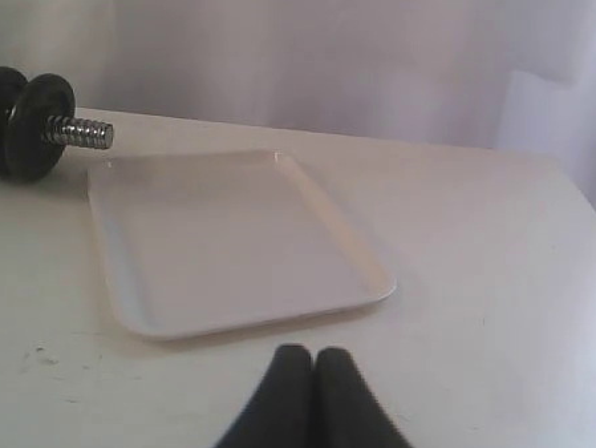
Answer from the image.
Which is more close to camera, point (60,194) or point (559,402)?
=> point (559,402)
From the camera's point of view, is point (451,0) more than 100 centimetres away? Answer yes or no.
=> no
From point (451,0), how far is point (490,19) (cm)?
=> 4.7
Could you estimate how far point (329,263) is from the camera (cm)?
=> 51.8
